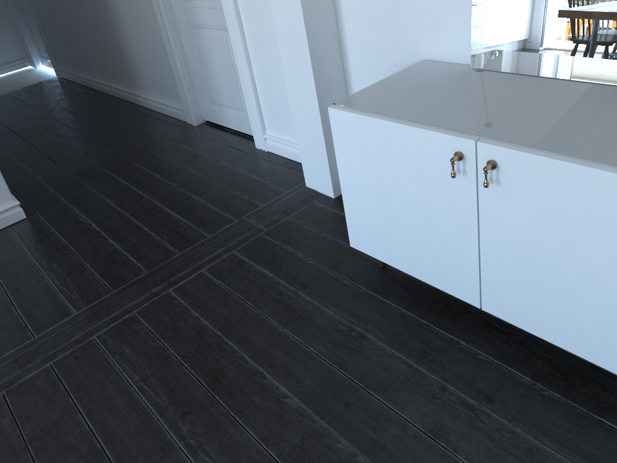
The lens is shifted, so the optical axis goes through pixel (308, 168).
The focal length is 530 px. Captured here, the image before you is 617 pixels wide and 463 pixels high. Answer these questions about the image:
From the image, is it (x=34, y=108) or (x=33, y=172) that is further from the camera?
(x=34, y=108)

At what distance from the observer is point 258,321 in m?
2.04

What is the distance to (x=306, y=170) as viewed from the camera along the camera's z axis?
9.36ft

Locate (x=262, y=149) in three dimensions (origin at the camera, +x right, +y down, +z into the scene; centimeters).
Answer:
(-30, -12, 346)

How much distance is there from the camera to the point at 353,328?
1.92 m

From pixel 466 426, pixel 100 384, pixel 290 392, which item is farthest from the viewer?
pixel 100 384

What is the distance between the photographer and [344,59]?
2558mm

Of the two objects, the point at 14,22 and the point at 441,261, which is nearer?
the point at 441,261

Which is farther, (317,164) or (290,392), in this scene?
(317,164)

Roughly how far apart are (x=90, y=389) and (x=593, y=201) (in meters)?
1.73

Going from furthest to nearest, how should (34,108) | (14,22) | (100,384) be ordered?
(14,22) → (34,108) → (100,384)

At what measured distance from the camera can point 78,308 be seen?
2.30 metres

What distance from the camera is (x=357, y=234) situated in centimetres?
209

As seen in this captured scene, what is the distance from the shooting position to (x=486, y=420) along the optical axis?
1.52m

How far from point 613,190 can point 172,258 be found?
6.27 ft

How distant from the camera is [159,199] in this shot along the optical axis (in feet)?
10.1

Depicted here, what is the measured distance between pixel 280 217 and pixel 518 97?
611 cm

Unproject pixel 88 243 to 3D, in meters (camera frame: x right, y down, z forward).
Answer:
(-1.16, 0.39, 2.79)

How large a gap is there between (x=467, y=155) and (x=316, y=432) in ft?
3.05

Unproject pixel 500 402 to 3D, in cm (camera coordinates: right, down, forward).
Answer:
(56, 69, 156)

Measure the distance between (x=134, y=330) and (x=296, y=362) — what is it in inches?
28.1

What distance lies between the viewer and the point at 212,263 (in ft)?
7.99

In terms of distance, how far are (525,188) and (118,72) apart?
14.2ft
